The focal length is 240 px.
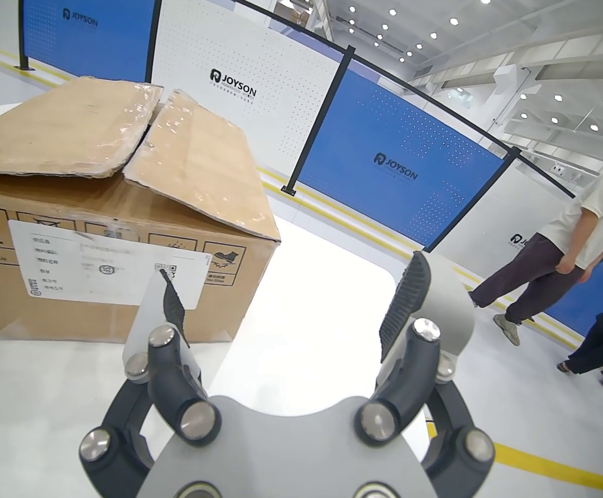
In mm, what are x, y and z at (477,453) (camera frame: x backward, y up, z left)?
(-61, -54, -47)

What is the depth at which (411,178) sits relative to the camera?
2.048 m

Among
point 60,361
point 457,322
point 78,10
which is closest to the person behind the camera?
point 457,322

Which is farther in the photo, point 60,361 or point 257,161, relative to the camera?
point 257,161

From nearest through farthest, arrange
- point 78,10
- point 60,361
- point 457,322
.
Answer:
point 457,322 → point 60,361 → point 78,10

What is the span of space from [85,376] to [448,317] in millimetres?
291

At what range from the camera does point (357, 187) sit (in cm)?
218.2

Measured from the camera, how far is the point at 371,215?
7.557ft

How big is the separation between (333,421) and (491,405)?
1.748 meters

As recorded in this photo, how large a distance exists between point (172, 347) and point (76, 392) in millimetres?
216

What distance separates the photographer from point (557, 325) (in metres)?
2.456

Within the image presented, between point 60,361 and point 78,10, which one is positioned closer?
point 60,361

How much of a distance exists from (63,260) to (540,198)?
9.366 feet

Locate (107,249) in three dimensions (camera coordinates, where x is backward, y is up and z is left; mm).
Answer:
(-173, -1, 140)

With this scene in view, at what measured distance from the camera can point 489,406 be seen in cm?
123.3

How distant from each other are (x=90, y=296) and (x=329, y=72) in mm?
2149

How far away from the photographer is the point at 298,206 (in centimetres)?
205.9

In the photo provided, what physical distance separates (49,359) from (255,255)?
209 mm

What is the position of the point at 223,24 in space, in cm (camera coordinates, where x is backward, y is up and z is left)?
(-171.6, 170.1, 59.3)

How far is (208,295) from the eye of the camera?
22.8 centimetres

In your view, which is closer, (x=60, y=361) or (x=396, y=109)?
(x=60, y=361)

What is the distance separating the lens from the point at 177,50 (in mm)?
1865

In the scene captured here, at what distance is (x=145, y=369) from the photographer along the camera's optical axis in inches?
3.06
